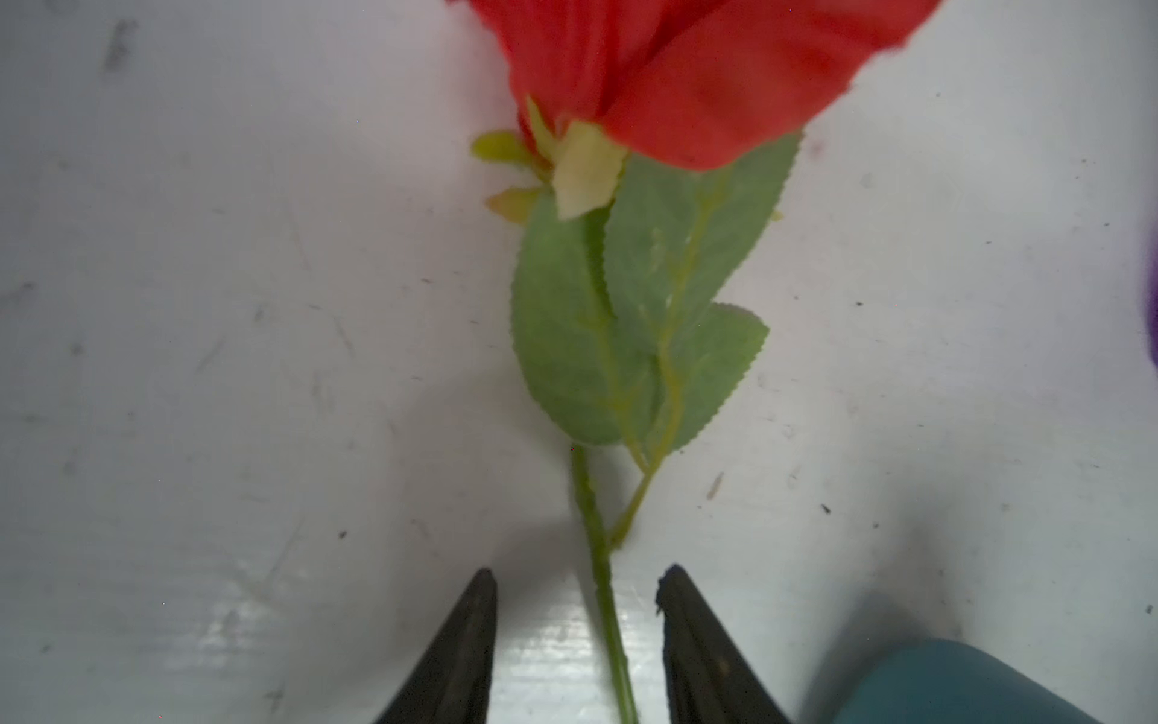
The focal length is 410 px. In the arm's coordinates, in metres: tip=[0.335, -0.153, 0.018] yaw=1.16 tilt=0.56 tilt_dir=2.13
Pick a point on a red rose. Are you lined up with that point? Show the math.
Red rose: pixel (693, 79)
Where the gripper would land: (560, 567)
Error right in the picture: about 0.005 m
Error up in the picture: about 0.088 m
Picture right, in the arm's axes = (cos(yaw), sin(yaw)) = (cos(1.16), sin(1.16)) = (0.399, 0.917)
Picture up, in the arm's axes = (-sin(yaw), cos(yaw)) = (-0.917, 0.399)
Move = error right * picture right + error up * picture up = 0.005 * (0.399, 0.917) + 0.088 * (-0.917, 0.399) = (-0.079, 0.040) m
Target = tip + move = (0.335, -0.153) + (-0.079, 0.040) = (0.256, -0.113) m
Distance to move = sqrt((-0.079)^2 + 0.040^2) = 0.089 m
Lined up (within 0.02 m)? 0.089 >= 0.02, so no
